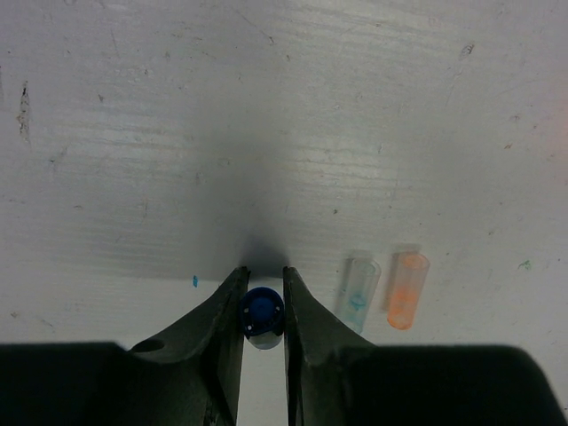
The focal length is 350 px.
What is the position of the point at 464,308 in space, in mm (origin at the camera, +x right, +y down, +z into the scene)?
(92, 49, 180)

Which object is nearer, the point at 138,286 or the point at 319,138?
the point at 319,138

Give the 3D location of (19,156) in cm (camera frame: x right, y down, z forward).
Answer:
(-8.9, -2.0, 11.3)

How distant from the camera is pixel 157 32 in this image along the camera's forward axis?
10.0 centimetres

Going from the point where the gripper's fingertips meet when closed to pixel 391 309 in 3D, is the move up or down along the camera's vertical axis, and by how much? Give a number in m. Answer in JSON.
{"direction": "down", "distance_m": 0.020}

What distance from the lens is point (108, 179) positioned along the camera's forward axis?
121 mm

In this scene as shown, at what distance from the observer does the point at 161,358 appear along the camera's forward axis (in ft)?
0.213

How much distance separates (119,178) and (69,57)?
0.040 metres

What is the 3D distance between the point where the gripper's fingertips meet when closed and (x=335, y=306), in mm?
40

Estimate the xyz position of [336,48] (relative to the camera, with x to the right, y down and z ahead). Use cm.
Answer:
(1.5, -5.3, 10.8)

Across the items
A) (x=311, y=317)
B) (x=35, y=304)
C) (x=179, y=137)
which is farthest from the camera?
(x=35, y=304)

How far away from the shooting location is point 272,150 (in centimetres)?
12.3

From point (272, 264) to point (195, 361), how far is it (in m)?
0.084

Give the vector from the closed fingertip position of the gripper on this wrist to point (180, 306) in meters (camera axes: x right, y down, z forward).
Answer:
(-0.041, 0.017, 0.007)

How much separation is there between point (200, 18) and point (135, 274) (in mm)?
100

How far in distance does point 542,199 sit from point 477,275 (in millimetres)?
45

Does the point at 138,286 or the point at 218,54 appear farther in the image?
the point at 138,286

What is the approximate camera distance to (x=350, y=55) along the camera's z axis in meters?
0.110

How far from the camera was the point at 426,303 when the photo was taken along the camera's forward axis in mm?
174

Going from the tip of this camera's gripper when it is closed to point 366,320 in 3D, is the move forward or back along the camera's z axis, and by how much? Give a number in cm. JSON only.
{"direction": "forward", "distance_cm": 2.7}

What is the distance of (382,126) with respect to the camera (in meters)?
0.123

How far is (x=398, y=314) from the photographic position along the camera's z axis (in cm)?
16.2

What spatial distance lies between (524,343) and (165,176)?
221 millimetres

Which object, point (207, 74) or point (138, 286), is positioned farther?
point (138, 286)

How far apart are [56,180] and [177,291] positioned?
0.064 meters

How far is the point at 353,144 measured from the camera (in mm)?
126

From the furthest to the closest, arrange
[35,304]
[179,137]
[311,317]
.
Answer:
[35,304], [179,137], [311,317]
